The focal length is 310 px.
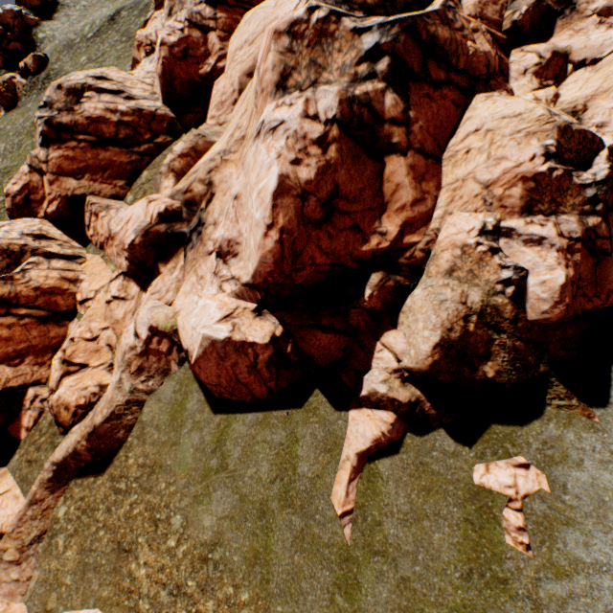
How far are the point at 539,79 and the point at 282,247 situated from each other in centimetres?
1234

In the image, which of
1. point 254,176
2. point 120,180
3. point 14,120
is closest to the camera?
point 254,176

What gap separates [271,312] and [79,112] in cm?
2736

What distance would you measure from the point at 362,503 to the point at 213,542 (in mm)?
5970

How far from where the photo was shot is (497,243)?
29.5 feet

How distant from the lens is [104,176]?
25.8 m

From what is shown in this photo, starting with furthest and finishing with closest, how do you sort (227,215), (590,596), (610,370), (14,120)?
(14,120) → (227,215) → (610,370) → (590,596)

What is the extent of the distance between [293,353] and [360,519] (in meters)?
5.63

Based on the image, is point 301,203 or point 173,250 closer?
point 301,203

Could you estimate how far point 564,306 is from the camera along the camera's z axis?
7.87 meters

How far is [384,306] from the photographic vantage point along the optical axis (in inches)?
432

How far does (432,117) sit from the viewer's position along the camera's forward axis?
10.8m

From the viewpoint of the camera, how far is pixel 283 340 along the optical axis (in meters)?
11.6

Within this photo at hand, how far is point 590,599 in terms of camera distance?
7082mm

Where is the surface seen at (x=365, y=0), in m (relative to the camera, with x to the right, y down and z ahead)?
(2.29, -11.90, 11.92)

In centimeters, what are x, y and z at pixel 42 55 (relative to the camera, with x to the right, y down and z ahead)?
(-4447, -4237, 5166)

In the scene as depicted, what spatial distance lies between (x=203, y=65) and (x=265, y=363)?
88.9 ft

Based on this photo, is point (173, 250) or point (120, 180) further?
point (120, 180)

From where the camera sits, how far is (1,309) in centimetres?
1984

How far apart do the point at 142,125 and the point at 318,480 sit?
1176 inches

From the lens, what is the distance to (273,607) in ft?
31.4

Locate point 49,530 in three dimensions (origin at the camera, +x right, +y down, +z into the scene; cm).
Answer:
(-1259, 1095, 1500)

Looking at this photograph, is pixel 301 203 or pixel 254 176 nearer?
pixel 301 203
